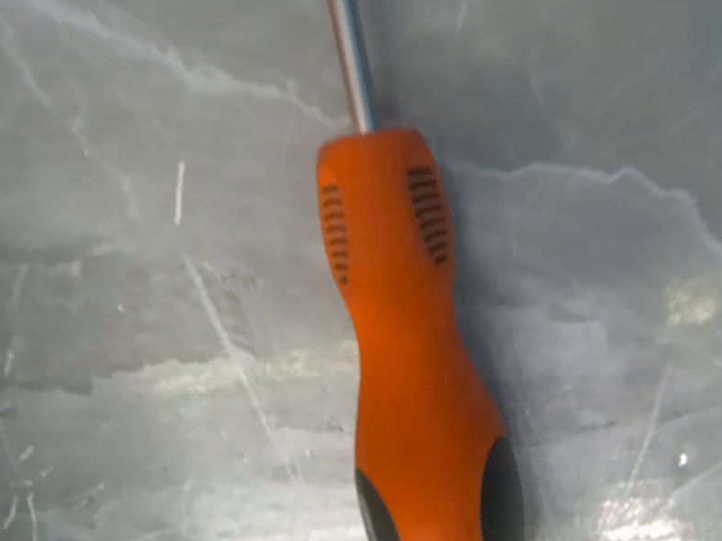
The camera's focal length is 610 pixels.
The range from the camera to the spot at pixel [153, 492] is 15 centimeters.
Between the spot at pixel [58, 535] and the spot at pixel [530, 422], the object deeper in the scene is the spot at pixel [58, 535].
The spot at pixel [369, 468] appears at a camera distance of 11 centimeters.
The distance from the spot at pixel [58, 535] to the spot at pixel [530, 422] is 12 centimeters.
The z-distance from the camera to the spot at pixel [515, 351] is 13 centimeters.
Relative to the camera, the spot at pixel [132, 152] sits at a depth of 14 centimeters.
